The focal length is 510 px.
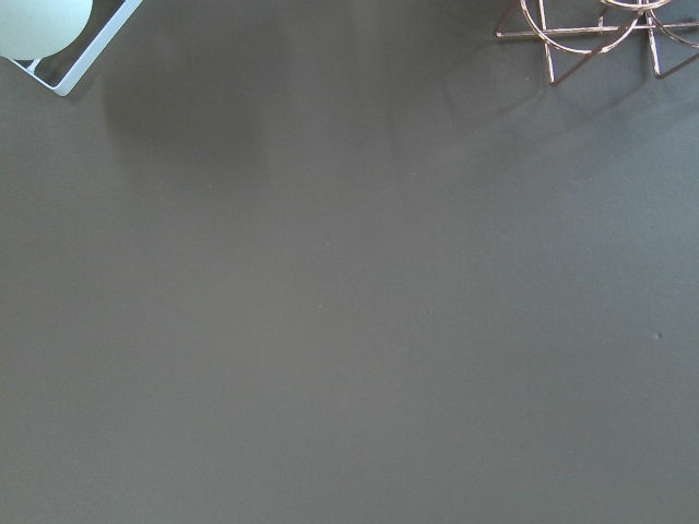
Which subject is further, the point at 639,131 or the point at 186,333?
the point at 639,131

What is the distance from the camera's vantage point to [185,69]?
389 mm

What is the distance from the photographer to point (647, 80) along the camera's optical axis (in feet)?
1.340

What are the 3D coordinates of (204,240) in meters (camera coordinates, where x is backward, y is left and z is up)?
(-0.383, 0.109, 0.018)

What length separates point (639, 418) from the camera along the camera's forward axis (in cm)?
39.4

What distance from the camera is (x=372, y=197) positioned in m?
0.391

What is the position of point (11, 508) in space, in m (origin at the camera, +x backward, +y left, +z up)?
(-0.367, 0.246, -0.177)

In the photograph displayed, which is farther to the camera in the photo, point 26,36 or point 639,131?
point 639,131

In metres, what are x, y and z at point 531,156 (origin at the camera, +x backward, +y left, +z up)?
(-0.400, -0.143, 0.085)

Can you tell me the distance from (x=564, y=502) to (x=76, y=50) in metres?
0.501

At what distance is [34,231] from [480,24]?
377 millimetres

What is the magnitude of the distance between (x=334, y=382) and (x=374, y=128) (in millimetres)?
198

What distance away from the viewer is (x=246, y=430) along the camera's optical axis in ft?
1.240

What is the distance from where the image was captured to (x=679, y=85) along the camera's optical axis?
16.14 inches

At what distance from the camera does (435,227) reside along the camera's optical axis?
1.289ft

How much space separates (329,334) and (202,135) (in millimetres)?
179

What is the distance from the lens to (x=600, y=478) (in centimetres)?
39.1

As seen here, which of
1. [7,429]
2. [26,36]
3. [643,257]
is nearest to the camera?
[26,36]

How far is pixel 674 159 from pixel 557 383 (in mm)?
203

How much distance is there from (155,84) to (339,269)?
0.651 ft

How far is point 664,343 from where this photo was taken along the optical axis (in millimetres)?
398

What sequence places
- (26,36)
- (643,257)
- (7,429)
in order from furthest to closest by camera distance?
(643,257) → (7,429) → (26,36)
